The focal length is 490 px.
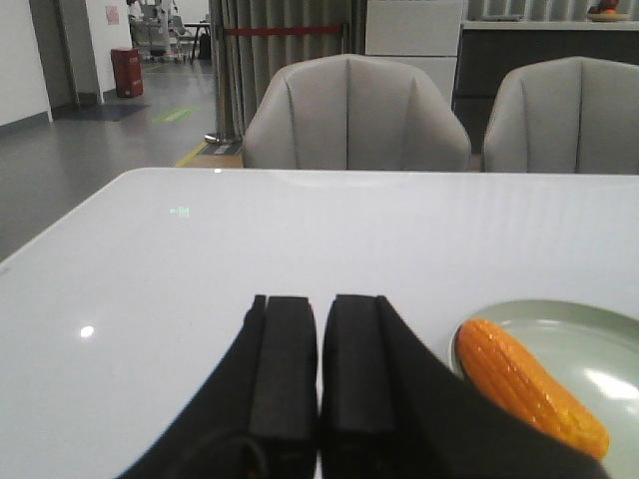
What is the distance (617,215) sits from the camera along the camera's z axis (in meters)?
0.685

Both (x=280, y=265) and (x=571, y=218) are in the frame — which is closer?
(x=280, y=265)

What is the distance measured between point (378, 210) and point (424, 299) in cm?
23.7

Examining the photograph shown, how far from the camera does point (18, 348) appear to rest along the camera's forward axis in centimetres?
41.2

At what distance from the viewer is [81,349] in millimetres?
412

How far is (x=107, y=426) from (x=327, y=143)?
86.1 centimetres

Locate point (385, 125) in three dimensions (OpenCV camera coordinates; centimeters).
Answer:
(14.8, -20.9, 110.8)

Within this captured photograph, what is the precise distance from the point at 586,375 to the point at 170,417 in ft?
1.010

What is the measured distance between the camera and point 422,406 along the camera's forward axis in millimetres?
72

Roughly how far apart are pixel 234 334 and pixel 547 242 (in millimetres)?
398

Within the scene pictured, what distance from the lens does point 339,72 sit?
111.9cm

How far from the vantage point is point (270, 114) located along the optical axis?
104.1cm

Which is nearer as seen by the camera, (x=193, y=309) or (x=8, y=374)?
(x=8, y=374)

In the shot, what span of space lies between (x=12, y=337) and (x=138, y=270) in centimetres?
13.4

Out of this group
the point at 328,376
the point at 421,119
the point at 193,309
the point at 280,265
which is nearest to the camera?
the point at 328,376

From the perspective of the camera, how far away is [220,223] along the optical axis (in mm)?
656

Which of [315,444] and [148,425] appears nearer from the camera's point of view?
[315,444]

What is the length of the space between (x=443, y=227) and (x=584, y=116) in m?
0.684

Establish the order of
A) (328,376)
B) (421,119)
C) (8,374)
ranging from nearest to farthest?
(328,376) → (8,374) → (421,119)

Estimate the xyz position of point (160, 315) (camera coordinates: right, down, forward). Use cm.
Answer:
(-14.8, 9.1, 45.6)

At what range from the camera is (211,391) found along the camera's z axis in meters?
0.079

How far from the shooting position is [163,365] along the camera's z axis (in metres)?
0.392

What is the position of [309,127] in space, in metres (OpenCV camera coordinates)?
(-0.025, -0.203, 1.100)
